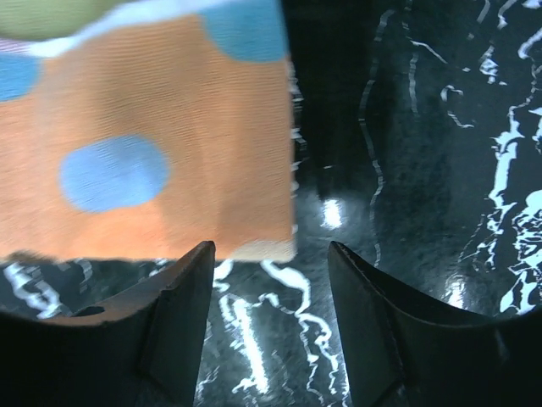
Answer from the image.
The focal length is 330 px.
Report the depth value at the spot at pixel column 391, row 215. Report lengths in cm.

17.5 centimeters

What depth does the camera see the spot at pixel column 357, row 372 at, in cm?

10.1 centimeters

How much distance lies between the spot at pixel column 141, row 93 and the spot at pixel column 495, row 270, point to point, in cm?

20.6 centimeters

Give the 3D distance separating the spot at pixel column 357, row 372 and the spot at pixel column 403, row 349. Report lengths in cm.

4.3 centimeters

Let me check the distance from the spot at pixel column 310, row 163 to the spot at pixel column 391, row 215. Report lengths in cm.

5.2 centimeters

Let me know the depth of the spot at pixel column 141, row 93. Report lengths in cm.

14.4 centimeters

